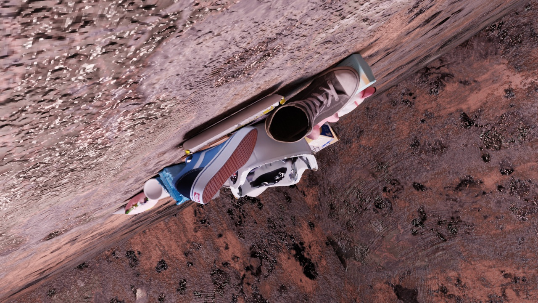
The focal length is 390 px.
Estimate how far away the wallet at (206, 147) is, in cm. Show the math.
Opposite edges: (180, 158), (230, 135)
Actual size parallel to the image plane ~ 12.9 cm
Size in pixels = sqrt((230 - 180)**2 + (158 - 135)**2) = 55 px
Distance = focal length * actual size / size in pixels = 390 * 12.9 / 55 = 91.5 cm
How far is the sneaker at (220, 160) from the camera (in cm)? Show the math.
Opposite edges: (252, 126), (184, 196)
Actual size parallel to the image plane ~ 20.2 cm
Size in pixels = sqrt((252 - 184)**2 + (196 - 126)**2) = 98 px
Distance = focal length * actual size / size in pixels = 390 * 20.2 / 98 = 80.4 cm
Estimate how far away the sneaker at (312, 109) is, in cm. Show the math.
Opposite edges: (271, 138), (357, 72)
Actual size parallel to the image plane ~ 22.6 cm
Size in pixels = sqrt((357 - 271)**2 + (138 - 72)**2) = 108 px
Distance = focal length * actual size / size in pixels = 390 * 22.6 / 108 = 81.6 cm
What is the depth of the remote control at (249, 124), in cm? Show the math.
Opposite edges: (230, 133), (268, 115)
Actual size parallel to the image plane ~ 9.8 cm
Size in pixels = sqrt((268 - 230)**2 + (133 - 115)**2) = 42 px
Distance = focal length * actual size / size in pixels = 390 * 9.8 / 42 = 91.0 cm
